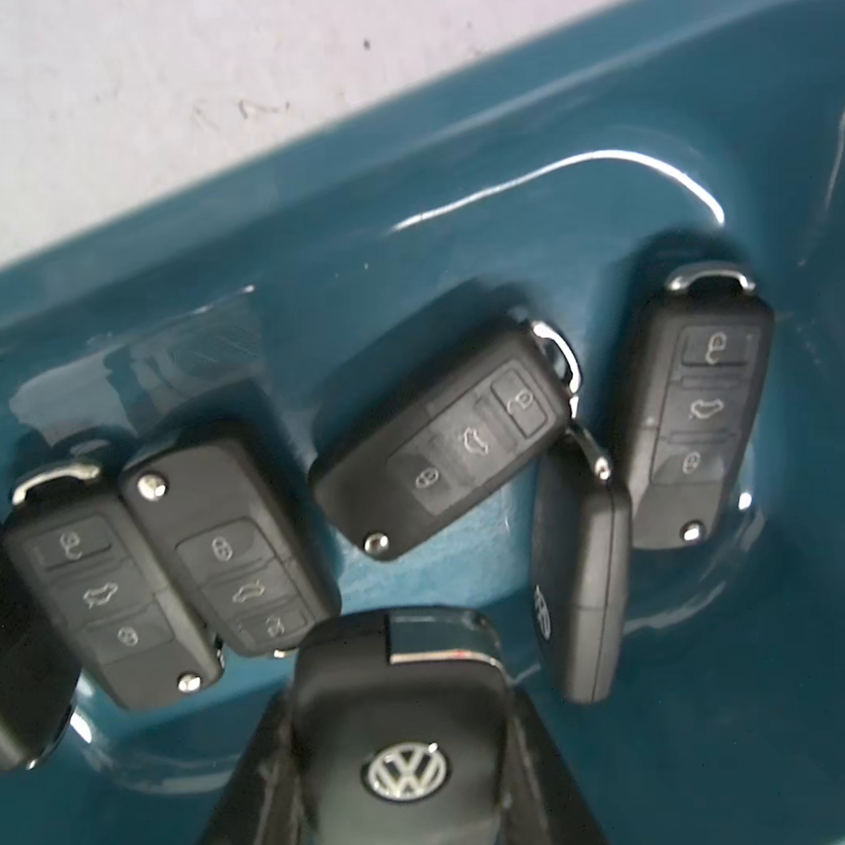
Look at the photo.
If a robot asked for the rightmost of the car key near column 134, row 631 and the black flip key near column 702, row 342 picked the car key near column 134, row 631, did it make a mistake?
yes

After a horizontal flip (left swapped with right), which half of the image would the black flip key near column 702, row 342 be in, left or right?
left

